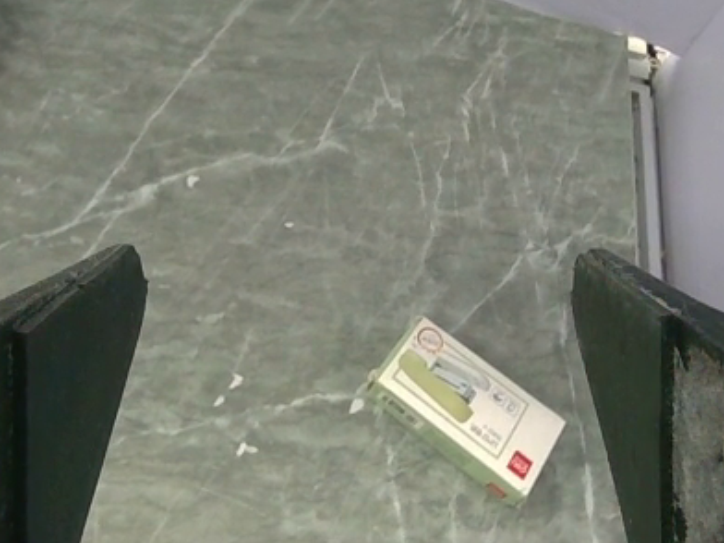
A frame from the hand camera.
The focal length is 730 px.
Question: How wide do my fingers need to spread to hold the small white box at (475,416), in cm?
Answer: 5.9 cm.

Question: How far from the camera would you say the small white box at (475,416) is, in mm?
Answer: 436 mm.

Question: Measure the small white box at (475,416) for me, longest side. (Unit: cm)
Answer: 11.1 cm.

